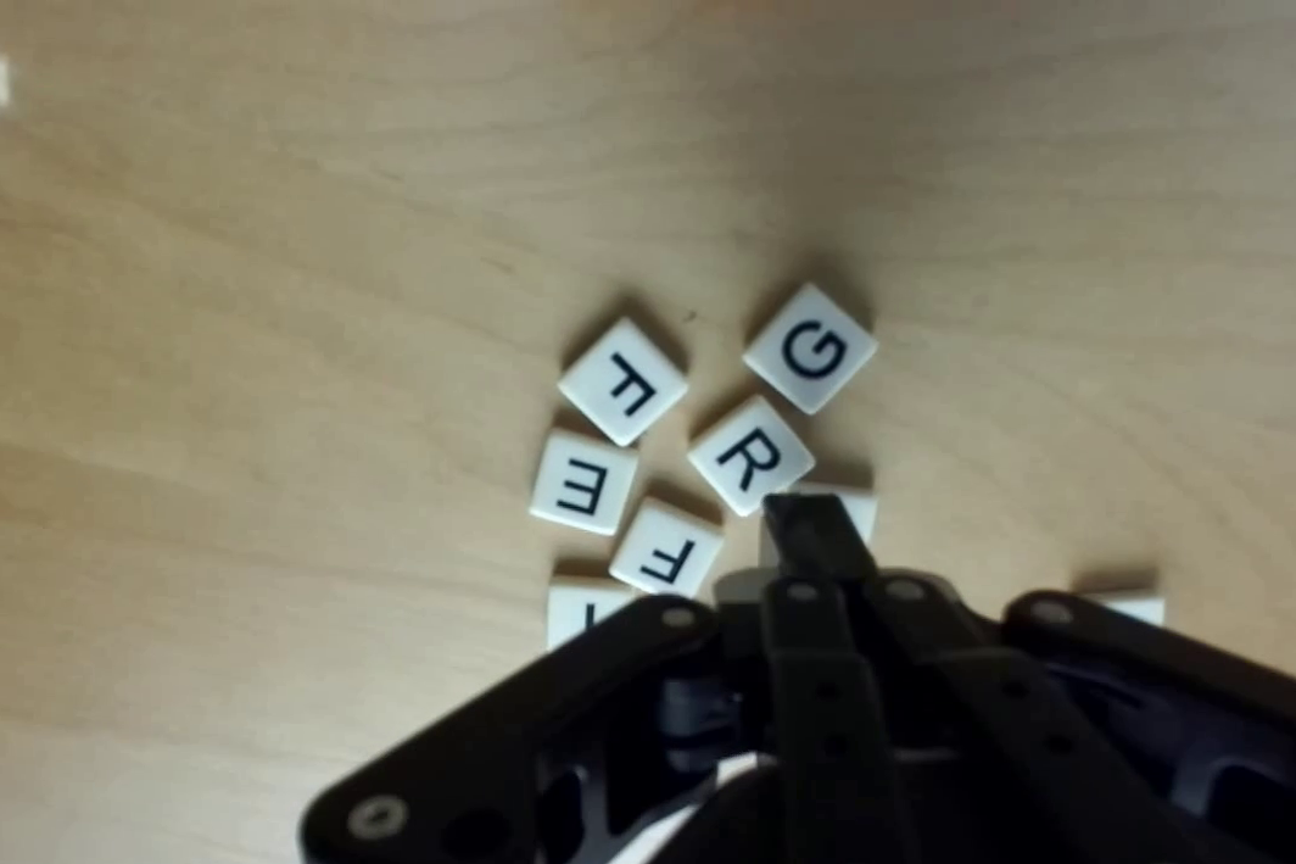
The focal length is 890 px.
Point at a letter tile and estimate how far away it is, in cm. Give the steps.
Location: (585, 481)
Opposite edges: (538, 470), (628, 495)
Span in the image = √((628 − 538)² + (495 − 470)²) = 93 px
Actual span ≈ 1.9 cm
Distance from the camera = focal length × actual span / span in the image = 890 × 1.9 / 93 = 18.2 cm
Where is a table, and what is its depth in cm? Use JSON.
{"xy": [225, 488], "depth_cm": 18.5}
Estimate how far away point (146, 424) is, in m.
0.180
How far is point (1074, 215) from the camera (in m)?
0.161
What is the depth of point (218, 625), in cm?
19.8
